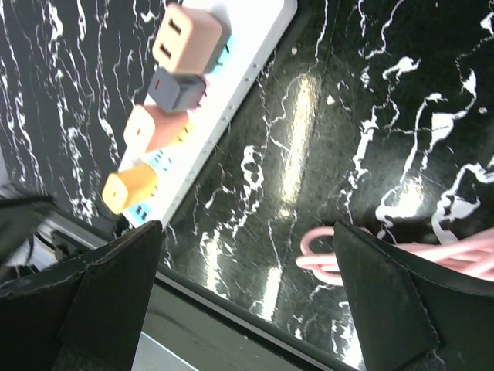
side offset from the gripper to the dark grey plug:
Left: 2 inches.
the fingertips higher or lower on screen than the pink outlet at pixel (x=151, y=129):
Lower.
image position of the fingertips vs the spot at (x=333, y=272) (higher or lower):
Higher.
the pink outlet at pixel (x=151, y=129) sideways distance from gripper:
Left: 3 inches.
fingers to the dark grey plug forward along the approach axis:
5 inches.
